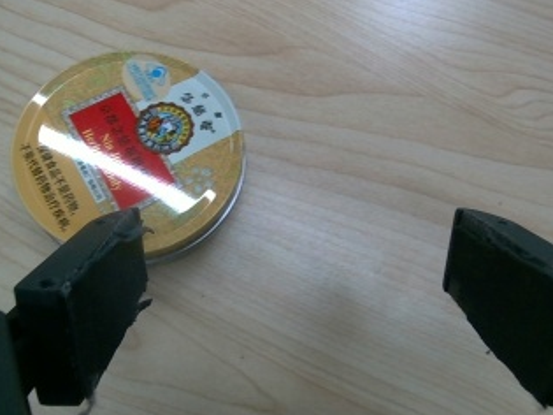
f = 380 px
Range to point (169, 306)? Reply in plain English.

About 12.4cm from the camera.

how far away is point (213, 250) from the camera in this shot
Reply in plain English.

About 13.1cm.

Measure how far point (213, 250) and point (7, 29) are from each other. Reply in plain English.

It's about 12.2cm.

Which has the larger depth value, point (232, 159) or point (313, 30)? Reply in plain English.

Point (313, 30) is farther.

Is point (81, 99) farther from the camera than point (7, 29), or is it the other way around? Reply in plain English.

Point (7, 29).

